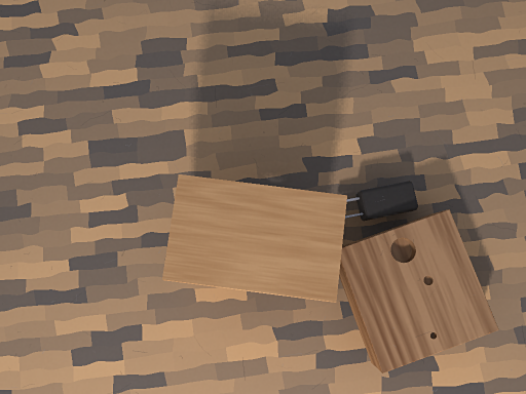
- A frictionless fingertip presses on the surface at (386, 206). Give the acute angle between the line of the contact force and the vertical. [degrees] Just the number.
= 2
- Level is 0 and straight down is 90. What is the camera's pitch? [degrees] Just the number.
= 82
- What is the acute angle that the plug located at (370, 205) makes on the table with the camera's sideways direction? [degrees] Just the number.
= 11
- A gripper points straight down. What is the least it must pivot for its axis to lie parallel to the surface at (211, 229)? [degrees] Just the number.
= 90
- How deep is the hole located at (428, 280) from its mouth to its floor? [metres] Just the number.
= 0.004
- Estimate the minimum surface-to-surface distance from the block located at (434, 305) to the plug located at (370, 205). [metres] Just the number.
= 0.008
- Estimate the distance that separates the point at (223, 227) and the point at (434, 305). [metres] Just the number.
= 0.170
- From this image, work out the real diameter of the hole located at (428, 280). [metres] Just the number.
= 0.007
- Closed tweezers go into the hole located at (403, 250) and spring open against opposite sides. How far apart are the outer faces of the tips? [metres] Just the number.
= 0.018
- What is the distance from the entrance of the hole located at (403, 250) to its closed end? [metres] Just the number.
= 0.009
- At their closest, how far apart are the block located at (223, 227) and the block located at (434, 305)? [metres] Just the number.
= 0.007
